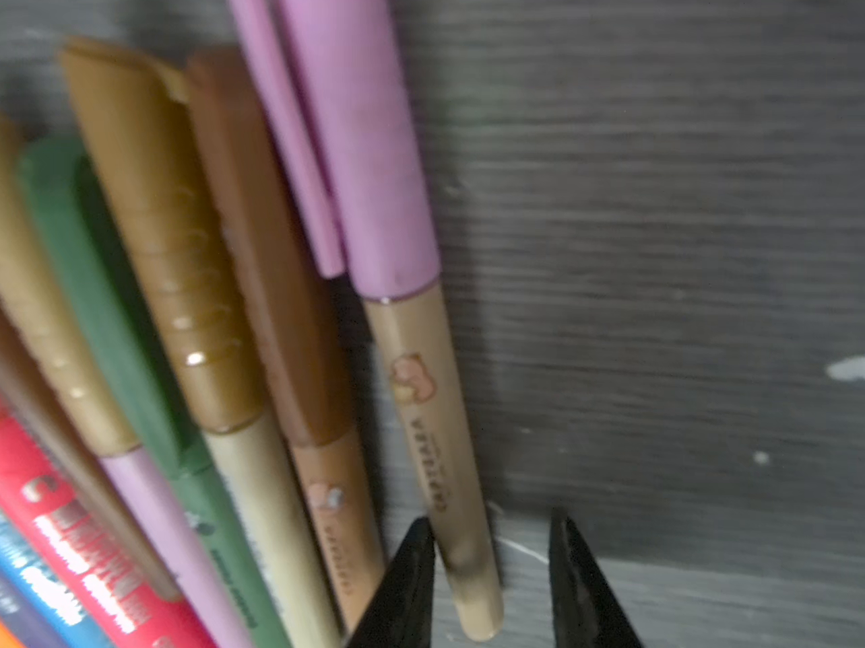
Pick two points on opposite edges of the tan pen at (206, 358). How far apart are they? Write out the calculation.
Actual span: about 12.0 cm
Endpoints: (114, 46), (289, 637)
Span in the image = sqrt((289 - 114)^2 + (637 - 46)^2) = 616 px
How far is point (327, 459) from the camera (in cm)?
8.2
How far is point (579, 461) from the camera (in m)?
0.09
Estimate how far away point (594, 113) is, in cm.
6.2
